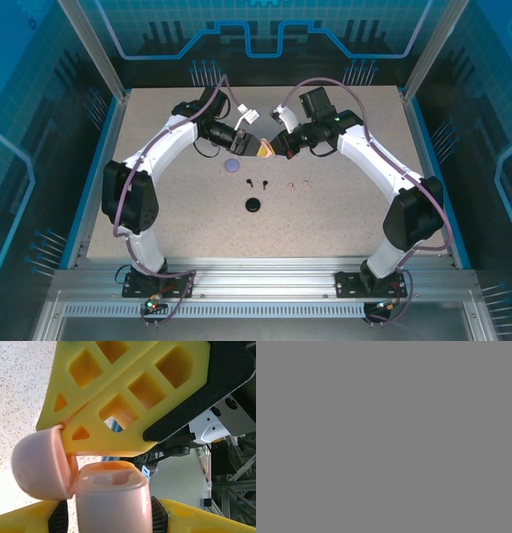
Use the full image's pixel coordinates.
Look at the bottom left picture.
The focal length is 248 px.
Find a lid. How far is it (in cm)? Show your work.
Pixel: (39, 468)
Edge pixels: (33, 433), (47, 499)
Span in pixels = √((47 - 33)² + (499 - 433)²) = 67 px
Physical span ≈ 2.0 cm
Depth = focal length × physical span / span in pixels = 248 × 2.0 / 67 = 7.4 cm
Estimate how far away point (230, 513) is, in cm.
332.3
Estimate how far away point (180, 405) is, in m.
0.075
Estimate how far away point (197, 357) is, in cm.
7.3
